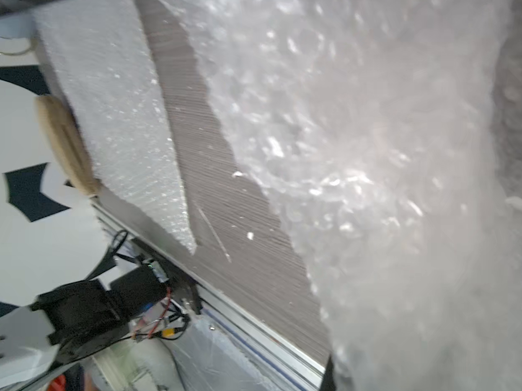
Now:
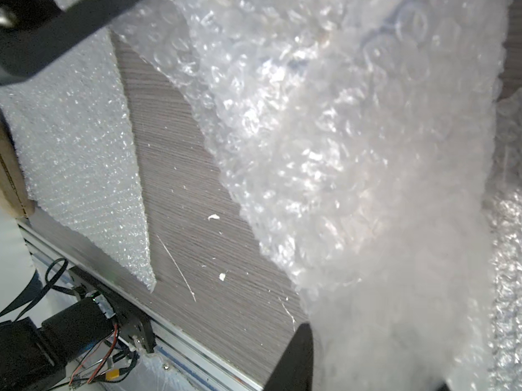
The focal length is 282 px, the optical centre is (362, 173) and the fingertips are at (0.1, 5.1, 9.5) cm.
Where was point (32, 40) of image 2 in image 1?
out of view
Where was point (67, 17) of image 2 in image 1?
out of view
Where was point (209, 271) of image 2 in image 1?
[238, 231]
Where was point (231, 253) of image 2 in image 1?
[256, 210]
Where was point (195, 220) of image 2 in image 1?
[221, 180]
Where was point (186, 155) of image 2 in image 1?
[207, 113]
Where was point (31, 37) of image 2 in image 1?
out of view
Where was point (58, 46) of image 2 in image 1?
out of view
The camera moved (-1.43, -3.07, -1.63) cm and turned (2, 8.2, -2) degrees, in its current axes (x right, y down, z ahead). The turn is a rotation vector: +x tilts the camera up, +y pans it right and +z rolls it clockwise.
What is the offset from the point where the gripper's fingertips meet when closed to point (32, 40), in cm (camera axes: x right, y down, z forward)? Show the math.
In image 1: out of view, so can't triangulate
Depth: about 9.8 cm
Right of the camera: about -11.5 cm
Down from the camera: about -4.4 cm
From the fingertips = (right, down, depth) - fingertips = (-11.5, -4.4, 9.8) - (0.1, 5.1, 9.5) = (-11.6, -9.5, 0.3) cm
If I closed now, would that point be between the fingertips? no
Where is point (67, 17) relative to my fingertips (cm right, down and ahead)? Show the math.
In image 1: out of view, so can't triangulate
Depth: about 10.4 cm
Right of the camera: about -10.9 cm
Down from the camera: about -5.4 cm
From the fingertips = (right, down, depth) - fingertips = (-10.9, -5.4, 10.4) - (0.1, 5.1, 9.5) = (-11.0, -10.5, 0.9) cm
If I closed now, would that point be between the fingertips? no
